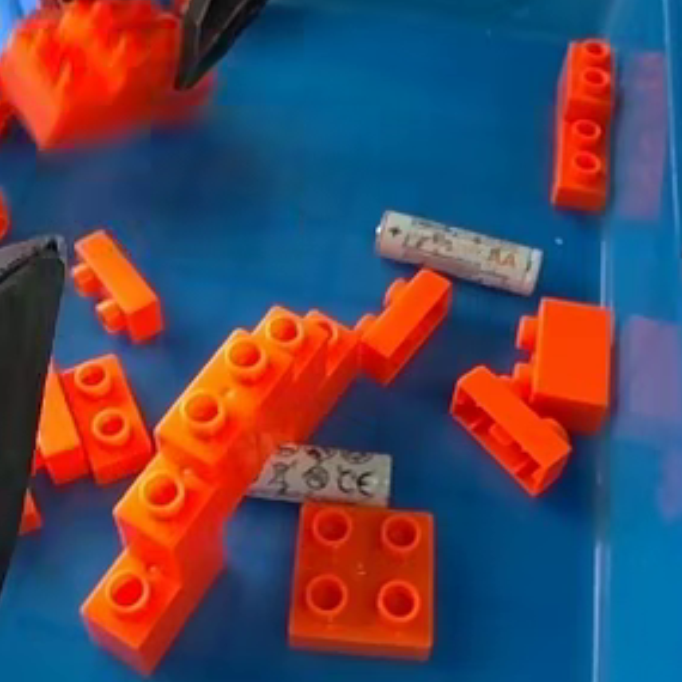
Operator: How wide should I open the fingers to get around the orange brick at pixel <364, 565>? (Unit: centimetres)
Robot: 2.9 centimeters.
Operator: For my depth test, please say which of the orange brick at pixel <364, 565> and the battery at pixel <477, 257> is the farther object.
Robot: The battery.
